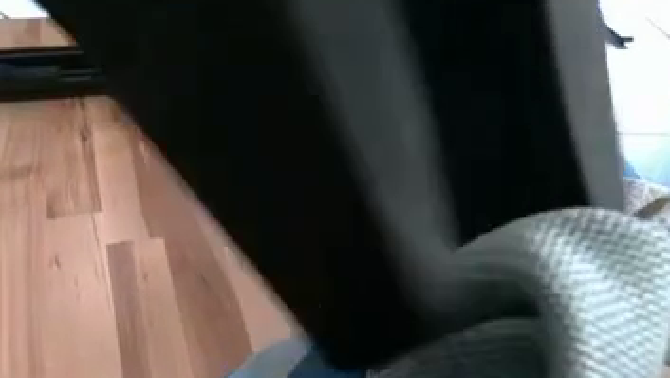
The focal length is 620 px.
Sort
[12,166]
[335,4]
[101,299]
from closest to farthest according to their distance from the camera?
[335,4] → [101,299] → [12,166]

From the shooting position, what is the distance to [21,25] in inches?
28.92

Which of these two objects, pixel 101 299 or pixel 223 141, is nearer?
pixel 223 141

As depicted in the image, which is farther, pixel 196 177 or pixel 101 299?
pixel 101 299

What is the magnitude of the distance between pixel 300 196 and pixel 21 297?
457 millimetres

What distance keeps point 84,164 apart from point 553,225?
562 mm

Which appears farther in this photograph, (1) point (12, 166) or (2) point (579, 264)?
(1) point (12, 166)

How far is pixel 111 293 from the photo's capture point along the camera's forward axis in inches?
17.73

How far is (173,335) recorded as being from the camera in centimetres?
42.9

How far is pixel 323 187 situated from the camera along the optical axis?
0.045 meters

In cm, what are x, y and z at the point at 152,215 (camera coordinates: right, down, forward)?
(-15.4, 2.3, 52.1)

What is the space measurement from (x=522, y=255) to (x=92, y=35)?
0.043m

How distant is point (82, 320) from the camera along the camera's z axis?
429 mm

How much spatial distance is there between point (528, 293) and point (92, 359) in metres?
0.407

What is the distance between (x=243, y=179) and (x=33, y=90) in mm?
658

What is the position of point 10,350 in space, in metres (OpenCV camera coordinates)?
(-0.217, 0.108, 0.402)

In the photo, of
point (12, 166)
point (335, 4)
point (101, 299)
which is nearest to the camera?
point (335, 4)

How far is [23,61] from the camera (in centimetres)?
64.5

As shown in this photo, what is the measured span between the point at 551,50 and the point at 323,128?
0.027 m

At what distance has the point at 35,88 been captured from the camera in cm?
62.5

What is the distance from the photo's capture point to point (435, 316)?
5.6cm

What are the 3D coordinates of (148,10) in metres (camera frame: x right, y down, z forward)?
(-0.014, -0.014, 0.048)

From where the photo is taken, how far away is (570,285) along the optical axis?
0.176 feet
